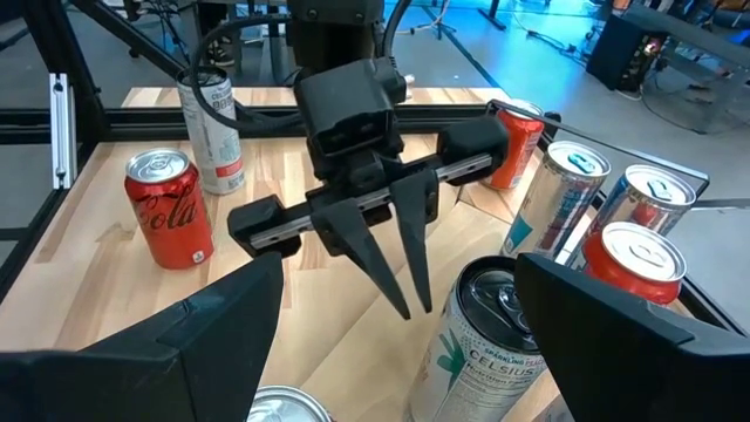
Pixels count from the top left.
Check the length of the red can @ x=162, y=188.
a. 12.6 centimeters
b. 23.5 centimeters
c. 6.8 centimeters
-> a
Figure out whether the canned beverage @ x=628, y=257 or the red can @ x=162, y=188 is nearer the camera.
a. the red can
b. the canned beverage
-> b
